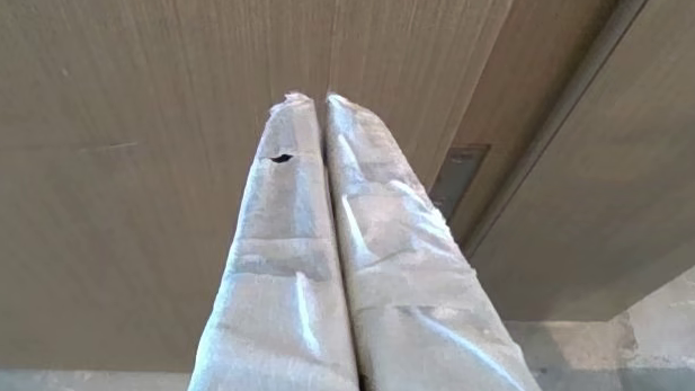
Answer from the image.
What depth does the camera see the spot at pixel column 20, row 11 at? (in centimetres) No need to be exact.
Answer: 20
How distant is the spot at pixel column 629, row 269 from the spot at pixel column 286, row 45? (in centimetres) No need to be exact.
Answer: 47
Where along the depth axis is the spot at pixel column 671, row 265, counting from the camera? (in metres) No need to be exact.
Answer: 0.60
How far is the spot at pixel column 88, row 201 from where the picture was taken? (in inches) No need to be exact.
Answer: 13
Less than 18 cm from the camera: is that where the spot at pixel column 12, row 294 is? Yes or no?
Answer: no
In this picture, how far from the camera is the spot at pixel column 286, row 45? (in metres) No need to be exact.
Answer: 0.22
